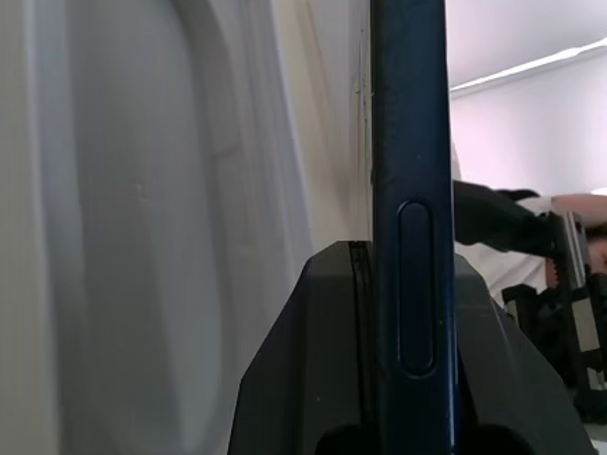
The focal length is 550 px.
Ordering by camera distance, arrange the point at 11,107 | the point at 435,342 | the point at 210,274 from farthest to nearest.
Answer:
the point at 210,274
the point at 11,107
the point at 435,342

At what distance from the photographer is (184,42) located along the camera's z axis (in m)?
0.196

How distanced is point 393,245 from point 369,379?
16 mm

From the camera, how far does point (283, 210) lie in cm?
21.6

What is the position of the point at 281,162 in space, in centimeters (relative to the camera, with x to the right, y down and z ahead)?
(-0.8, -2.6, 22.0)

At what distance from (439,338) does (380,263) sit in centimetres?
1.0

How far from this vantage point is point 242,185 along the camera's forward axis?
20.8cm

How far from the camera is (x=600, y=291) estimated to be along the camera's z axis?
19.9cm

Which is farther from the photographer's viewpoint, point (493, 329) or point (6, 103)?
point (6, 103)

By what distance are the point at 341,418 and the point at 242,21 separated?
0.655 feet

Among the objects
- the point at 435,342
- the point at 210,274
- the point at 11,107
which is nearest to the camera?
the point at 435,342

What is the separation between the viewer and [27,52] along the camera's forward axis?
0.358 ft

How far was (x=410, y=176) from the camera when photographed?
0.063 m

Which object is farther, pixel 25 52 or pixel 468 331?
pixel 25 52

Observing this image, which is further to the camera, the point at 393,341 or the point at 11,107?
the point at 11,107

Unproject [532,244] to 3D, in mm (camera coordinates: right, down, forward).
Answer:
(96, 7, 226)

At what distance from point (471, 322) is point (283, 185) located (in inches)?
6.04

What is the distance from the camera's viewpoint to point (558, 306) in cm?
20.8

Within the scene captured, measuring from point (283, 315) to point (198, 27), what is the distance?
0.509 feet

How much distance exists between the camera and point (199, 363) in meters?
0.165

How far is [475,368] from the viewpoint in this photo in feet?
0.207

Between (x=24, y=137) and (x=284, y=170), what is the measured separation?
122 mm

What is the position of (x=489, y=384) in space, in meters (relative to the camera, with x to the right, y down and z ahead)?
(0.021, 0.018, 0.062)
